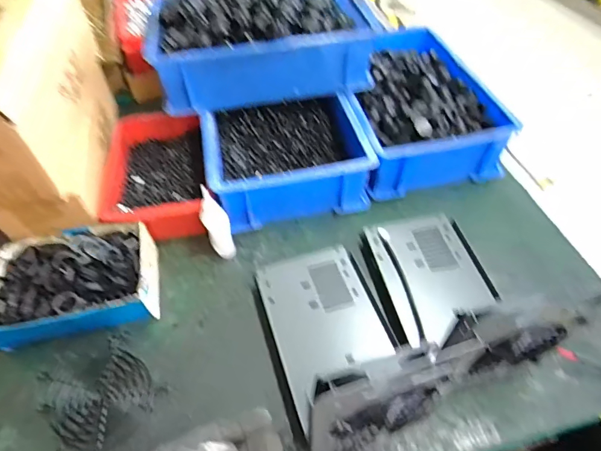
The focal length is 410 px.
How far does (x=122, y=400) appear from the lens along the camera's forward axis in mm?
389

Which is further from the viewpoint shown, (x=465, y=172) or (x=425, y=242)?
(x=465, y=172)

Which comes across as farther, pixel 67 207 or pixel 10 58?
pixel 67 207

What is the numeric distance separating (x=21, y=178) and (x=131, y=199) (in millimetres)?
134

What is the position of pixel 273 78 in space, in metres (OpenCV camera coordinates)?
(-0.036, -0.195, 0.539)

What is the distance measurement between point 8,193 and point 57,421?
22.8 centimetres

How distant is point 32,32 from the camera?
0.417 metres

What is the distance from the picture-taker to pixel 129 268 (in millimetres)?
437

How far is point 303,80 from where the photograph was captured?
0.553 m

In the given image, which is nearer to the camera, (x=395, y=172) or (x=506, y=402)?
(x=506, y=402)

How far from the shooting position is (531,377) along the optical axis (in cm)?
40.1

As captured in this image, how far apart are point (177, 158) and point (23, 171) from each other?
208 mm

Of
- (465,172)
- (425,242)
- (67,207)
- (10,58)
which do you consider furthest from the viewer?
(465,172)

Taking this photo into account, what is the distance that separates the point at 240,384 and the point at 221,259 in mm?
154

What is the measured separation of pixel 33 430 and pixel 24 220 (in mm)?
211

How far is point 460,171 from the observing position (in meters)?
0.574

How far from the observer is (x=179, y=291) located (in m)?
0.466

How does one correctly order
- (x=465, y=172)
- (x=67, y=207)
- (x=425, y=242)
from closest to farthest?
(x=67, y=207) → (x=425, y=242) → (x=465, y=172)

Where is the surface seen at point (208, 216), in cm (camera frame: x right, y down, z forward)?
(-10.4, -1.1, 46.2)

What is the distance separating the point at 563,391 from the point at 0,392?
54.8cm

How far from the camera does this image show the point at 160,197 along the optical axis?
524mm

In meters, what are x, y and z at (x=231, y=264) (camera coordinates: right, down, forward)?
(-0.084, 0.047, 0.492)

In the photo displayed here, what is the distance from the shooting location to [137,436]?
0.369 metres
